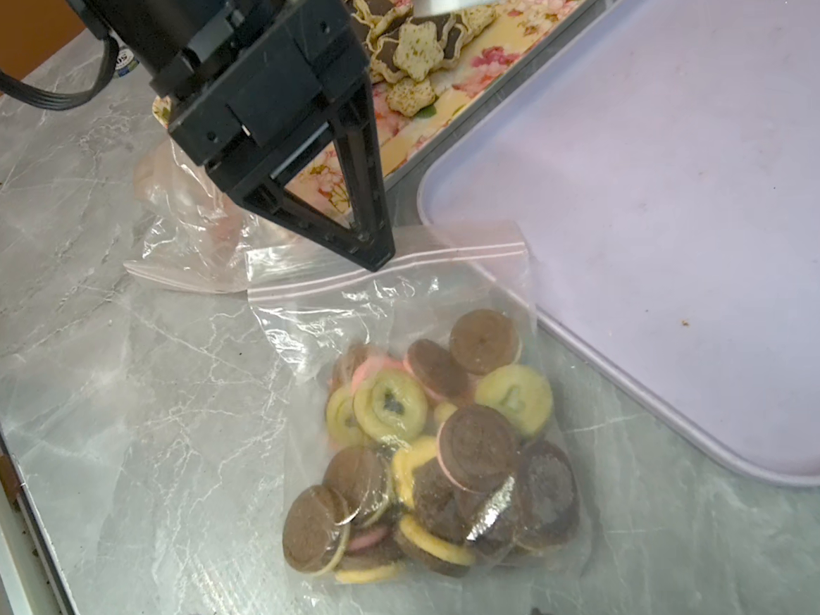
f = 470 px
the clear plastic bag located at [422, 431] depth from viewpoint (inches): 7.7
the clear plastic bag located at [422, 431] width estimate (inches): 5.0
